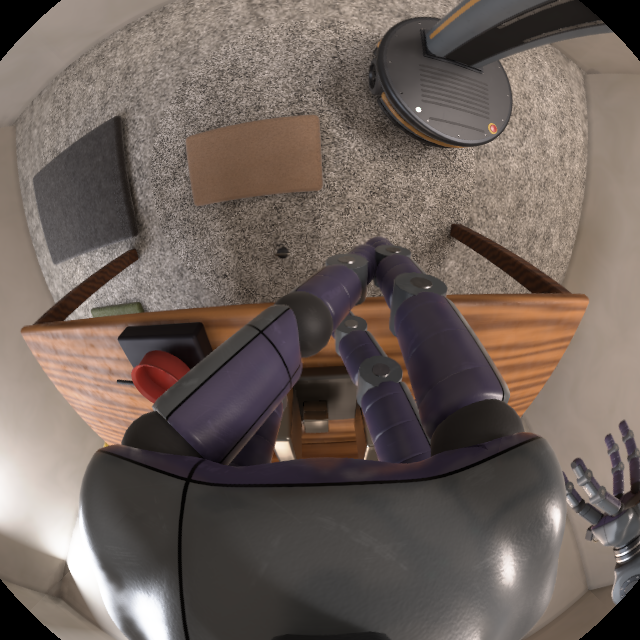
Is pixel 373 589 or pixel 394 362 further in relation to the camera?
pixel 394 362

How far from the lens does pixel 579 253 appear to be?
3.388ft

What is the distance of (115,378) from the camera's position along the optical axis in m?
0.51

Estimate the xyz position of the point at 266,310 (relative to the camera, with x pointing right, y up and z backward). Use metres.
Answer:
(-0.016, 0.003, -0.075)

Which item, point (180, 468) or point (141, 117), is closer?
point (180, 468)

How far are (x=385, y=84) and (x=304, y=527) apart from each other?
100.2 cm

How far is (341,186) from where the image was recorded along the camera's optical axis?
3.241ft

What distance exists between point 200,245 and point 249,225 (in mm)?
282

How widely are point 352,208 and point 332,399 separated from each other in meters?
0.88

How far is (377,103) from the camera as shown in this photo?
2.497 feet

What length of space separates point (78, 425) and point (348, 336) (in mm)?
2643

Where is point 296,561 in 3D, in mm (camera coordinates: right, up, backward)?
(-2, -25, -17)

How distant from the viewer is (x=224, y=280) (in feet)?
4.03

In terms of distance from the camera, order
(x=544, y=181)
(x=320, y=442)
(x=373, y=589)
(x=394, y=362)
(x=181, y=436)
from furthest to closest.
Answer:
(x=544, y=181) → (x=320, y=442) → (x=394, y=362) → (x=181, y=436) → (x=373, y=589)

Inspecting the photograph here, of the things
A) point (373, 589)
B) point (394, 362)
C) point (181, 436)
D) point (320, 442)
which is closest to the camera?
point (373, 589)

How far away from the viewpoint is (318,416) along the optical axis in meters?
0.46

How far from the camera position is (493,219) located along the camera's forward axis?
1.04m

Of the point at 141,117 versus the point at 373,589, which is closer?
the point at 373,589

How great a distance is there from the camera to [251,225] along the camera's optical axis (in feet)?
3.53

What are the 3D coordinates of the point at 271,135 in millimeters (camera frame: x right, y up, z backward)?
(-198, 755, -807)

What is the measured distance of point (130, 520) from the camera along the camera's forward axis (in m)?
0.02

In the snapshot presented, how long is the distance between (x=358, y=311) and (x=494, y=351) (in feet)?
1.20

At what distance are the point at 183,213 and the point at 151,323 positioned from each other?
0.86m
